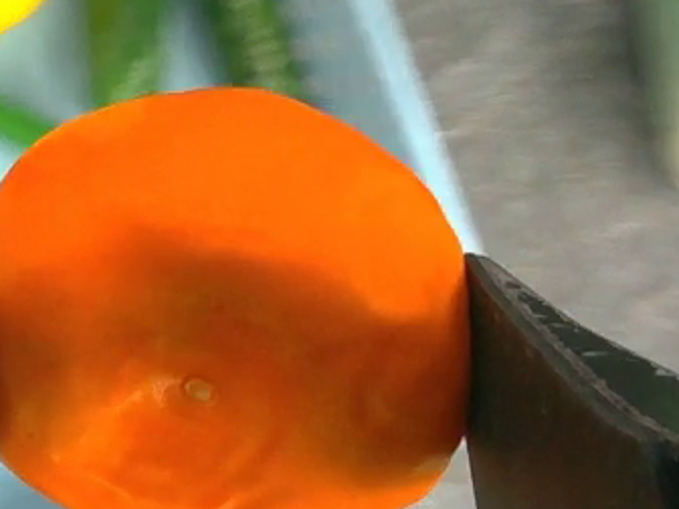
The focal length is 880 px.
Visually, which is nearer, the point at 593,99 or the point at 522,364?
the point at 522,364

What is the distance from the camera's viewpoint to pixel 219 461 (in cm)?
11.8

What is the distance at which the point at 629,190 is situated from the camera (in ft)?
1.365

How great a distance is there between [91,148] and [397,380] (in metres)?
0.053

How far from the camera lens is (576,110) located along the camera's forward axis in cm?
39.9

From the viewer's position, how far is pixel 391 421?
4.80 inches

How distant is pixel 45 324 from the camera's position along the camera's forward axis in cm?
11.5

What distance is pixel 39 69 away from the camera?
30.3cm

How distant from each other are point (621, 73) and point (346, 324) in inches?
12.87

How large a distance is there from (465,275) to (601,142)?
294 millimetres

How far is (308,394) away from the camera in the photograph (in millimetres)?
118

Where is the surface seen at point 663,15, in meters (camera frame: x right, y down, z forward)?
(0.142, -0.107, 0.396)

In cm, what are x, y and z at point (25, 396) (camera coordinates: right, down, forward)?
(-4.3, 1.9, 11.7)

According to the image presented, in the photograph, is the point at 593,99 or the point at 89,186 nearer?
the point at 89,186

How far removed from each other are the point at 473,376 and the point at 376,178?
0.033m

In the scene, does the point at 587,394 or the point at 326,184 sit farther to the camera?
the point at 326,184

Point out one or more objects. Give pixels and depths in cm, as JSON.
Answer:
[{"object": "round orange plastic toy", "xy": [217, 316], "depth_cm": 11.5}]

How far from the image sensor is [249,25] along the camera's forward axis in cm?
29.7
